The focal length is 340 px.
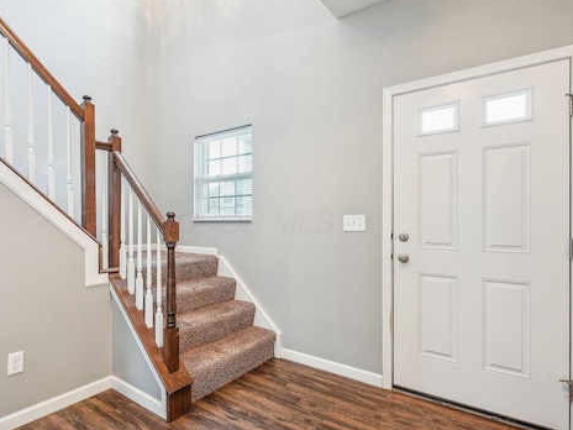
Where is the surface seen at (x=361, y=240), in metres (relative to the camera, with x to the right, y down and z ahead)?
(0.53, 0.19, 2.53)

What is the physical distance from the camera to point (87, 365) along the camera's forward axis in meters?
2.12

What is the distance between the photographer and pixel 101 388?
7.17 ft

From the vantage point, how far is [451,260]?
7.31 ft

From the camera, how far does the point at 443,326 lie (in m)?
2.25

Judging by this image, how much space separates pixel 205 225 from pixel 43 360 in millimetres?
1819

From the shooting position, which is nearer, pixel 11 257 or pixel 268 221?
pixel 11 257

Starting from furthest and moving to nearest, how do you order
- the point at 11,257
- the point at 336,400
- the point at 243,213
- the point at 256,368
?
the point at 243,213, the point at 256,368, the point at 336,400, the point at 11,257

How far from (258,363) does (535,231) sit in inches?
80.6

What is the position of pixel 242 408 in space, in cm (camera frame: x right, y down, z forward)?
(-28, 120, 206)

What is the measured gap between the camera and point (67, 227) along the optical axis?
201 centimetres

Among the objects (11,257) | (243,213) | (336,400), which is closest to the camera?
(11,257)

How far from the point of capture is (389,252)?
2.41 metres

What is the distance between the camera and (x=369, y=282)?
2489 millimetres

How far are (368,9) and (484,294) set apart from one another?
2.05m

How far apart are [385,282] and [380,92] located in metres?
1.32

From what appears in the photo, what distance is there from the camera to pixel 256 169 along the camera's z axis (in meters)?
3.04

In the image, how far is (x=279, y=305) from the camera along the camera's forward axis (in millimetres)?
2891

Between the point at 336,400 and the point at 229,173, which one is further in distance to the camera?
the point at 229,173

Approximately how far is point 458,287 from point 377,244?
0.55 meters

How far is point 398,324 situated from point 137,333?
1.73m

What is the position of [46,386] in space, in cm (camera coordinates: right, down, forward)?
(-146, 104, 191)

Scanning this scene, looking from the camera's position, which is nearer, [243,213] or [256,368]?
[256,368]
